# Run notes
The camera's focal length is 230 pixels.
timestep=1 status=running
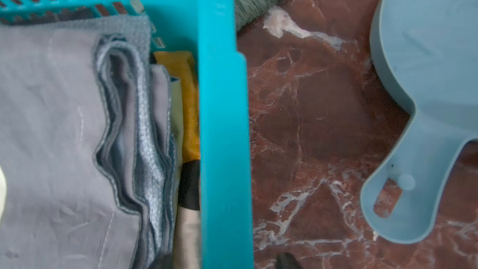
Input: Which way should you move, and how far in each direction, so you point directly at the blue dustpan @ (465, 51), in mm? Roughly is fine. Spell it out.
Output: Right by one hundred sixty-eight millimetres; up by sixty-five millimetres
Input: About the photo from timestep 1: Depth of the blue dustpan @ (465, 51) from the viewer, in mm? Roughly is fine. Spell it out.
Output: One hundred fifty-seven millimetres
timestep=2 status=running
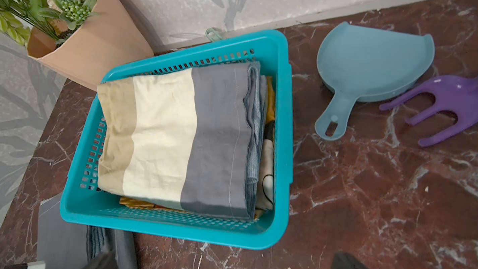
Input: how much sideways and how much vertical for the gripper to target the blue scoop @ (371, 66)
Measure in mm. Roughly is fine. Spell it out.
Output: Right by two hundred twenty-four millimetres; up by eighteen millimetres
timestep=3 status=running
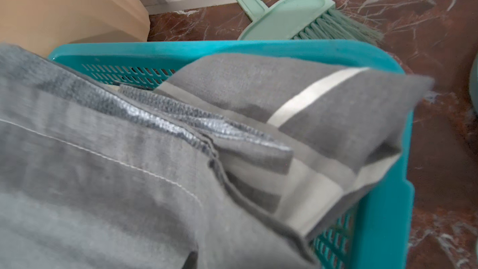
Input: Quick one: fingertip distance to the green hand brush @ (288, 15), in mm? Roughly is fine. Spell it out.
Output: Two hundred fifty-one millimetres
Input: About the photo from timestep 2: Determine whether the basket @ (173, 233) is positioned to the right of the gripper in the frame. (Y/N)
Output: N
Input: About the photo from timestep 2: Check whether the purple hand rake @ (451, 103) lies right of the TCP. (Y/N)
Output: Y
